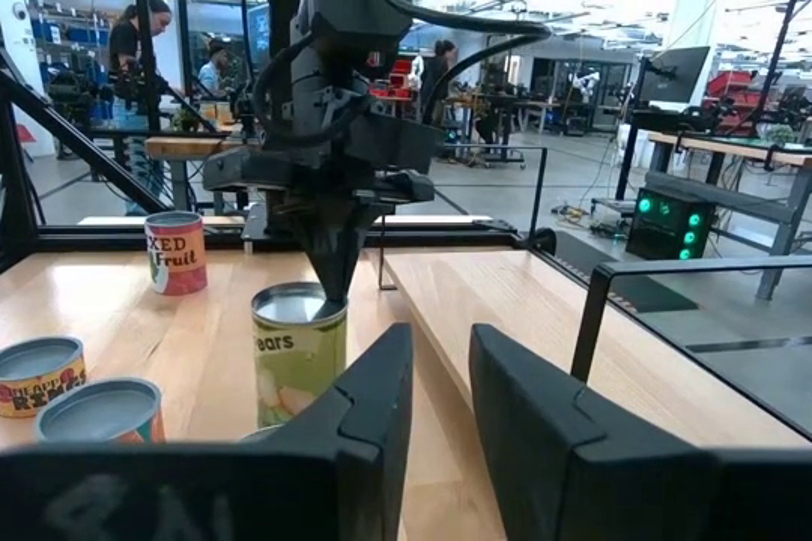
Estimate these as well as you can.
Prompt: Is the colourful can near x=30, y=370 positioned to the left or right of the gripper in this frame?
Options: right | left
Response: left

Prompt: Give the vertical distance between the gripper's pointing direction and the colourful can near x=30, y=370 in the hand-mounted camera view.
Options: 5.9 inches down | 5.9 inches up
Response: 5.9 inches down

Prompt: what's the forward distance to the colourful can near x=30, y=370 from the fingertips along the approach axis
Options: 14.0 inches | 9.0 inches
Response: 9.0 inches

